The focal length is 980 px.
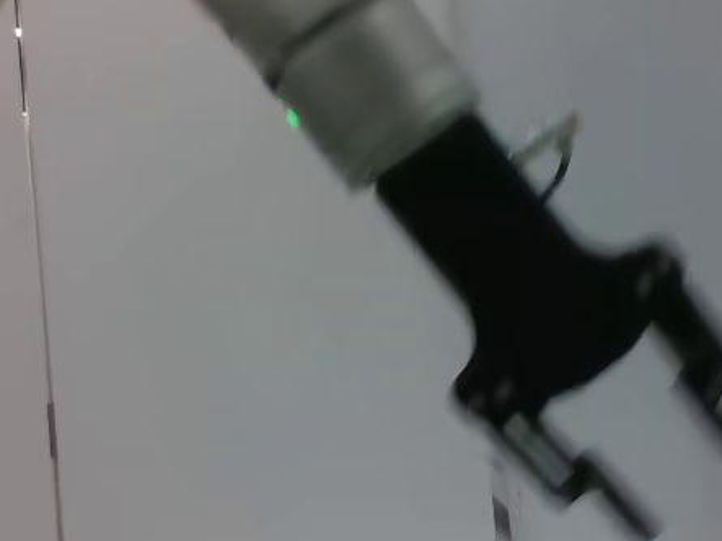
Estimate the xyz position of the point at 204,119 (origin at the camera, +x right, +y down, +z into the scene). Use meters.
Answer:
(-0.142, -0.138, 0.919)

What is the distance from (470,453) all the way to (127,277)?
1.224 ft

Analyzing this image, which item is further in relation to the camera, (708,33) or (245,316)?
(245,316)

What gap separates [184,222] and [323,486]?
0.896 ft

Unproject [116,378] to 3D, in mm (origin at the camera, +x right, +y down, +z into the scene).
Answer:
(-207, 93, 859)

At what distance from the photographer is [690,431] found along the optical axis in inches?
29.88

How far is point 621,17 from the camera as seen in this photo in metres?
0.811

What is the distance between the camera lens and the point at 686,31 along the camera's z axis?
0.745 metres

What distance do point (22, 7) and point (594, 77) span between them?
49.1cm

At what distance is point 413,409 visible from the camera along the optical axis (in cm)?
96.2

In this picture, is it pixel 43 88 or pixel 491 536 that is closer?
pixel 43 88

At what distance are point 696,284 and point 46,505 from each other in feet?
1.802

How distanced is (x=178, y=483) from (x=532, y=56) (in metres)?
0.504

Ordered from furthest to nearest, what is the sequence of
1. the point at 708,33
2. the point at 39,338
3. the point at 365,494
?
the point at 365,494 → the point at 39,338 → the point at 708,33

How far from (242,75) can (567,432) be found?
451 millimetres

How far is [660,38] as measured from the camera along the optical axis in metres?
0.772

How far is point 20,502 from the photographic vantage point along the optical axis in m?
0.818

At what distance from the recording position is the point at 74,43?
2.900 feet

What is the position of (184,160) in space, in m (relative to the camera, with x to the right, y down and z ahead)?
(-0.158, -0.099, 0.907)

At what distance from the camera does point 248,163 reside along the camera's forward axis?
93.0 cm

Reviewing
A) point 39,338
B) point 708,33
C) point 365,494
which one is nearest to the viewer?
point 708,33

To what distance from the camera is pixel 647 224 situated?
2.599 feet

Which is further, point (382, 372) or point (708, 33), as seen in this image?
point (382, 372)
